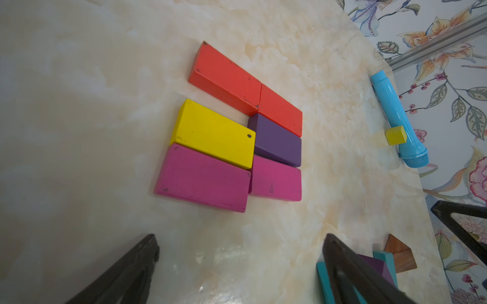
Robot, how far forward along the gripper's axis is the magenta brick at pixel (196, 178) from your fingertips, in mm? 23 millimetres.
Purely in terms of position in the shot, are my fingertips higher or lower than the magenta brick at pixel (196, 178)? Lower.
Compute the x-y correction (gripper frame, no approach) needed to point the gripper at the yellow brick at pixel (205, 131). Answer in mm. 24 millimetres left, 46 millimetres up.
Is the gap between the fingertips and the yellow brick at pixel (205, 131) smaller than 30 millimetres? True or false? False.
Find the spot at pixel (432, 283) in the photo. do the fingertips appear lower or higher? Higher.
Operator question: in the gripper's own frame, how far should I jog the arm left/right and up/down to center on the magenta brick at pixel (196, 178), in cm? 2.7 centimetres left, 2.5 centimetres up.
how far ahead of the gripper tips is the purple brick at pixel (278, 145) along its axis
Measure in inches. 3.0 inches.
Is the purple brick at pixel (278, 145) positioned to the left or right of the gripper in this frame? Right.
